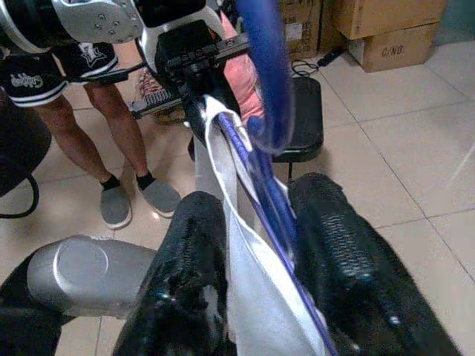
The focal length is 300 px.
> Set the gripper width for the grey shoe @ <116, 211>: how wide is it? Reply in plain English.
About 11.2 centimeters.
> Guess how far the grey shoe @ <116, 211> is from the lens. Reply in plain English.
Roughly 116.1 centimeters.
